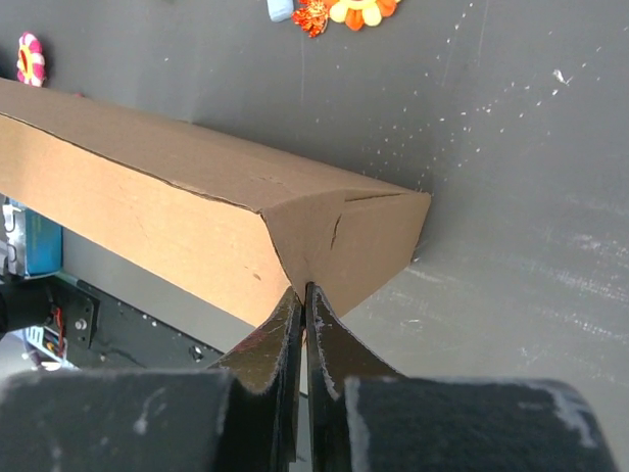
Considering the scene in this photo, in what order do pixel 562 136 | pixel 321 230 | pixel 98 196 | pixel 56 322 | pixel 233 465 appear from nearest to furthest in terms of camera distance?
pixel 233 465 < pixel 321 230 < pixel 98 196 < pixel 562 136 < pixel 56 322

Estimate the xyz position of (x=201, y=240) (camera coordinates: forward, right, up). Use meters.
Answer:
(0.171, -0.048, -0.002)

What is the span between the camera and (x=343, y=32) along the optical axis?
0.338 meters

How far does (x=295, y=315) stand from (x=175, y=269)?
0.312ft

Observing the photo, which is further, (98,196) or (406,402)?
(98,196)

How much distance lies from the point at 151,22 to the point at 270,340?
455 mm

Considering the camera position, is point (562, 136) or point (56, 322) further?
point (56, 322)

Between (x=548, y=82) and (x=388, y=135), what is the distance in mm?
118

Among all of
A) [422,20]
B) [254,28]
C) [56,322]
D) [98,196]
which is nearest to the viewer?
[98,196]

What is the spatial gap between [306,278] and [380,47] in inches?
9.51

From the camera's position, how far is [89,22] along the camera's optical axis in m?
0.472

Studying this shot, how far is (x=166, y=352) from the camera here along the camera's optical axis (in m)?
0.455

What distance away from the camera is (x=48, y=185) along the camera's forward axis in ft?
0.738

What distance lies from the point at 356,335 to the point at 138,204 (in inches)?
9.08

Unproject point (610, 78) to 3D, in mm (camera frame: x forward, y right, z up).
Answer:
(261, 195, 104)

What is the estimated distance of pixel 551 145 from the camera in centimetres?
27.9

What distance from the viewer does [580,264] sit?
27.6cm

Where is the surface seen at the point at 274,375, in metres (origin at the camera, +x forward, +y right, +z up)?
(0.071, -0.007, -0.025)

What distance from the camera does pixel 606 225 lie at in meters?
0.268

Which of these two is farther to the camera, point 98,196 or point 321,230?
point 98,196

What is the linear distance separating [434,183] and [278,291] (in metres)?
0.201

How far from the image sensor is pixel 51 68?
0.509 metres

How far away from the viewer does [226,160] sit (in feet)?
0.680
